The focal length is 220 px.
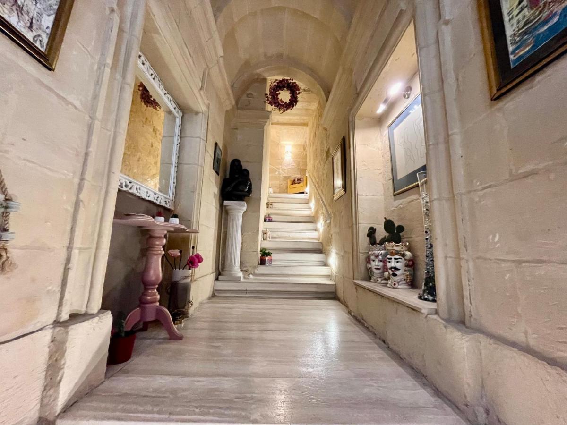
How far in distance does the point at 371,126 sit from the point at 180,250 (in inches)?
88.9

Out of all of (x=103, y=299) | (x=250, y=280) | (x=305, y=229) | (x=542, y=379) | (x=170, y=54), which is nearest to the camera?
(x=542, y=379)

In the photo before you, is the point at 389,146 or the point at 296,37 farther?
the point at 296,37

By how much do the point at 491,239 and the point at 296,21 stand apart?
330 cm

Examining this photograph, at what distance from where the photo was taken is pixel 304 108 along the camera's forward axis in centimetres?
605

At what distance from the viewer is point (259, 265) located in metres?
3.41

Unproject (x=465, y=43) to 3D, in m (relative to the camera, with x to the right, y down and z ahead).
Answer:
(0.81, -0.76, 0.98)

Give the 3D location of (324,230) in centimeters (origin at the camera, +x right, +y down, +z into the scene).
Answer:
(69, 31, 369)

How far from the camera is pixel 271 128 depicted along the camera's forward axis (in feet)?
23.1

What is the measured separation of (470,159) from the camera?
937mm

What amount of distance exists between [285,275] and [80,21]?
2936 mm

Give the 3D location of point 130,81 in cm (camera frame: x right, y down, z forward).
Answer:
(-78, -66, 110)

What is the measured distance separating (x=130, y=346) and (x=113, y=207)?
761 mm

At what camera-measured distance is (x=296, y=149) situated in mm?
7633

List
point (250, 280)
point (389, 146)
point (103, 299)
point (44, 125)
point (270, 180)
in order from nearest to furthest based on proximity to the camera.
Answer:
point (44, 125)
point (103, 299)
point (389, 146)
point (250, 280)
point (270, 180)

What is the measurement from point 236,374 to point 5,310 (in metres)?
0.89

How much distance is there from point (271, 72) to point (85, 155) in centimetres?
338

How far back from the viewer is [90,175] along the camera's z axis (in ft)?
3.11

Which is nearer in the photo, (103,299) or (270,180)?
(103,299)

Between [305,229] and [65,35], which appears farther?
[305,229]

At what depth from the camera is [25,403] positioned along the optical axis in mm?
718

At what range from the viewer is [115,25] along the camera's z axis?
1.06 metres

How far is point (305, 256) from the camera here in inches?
139
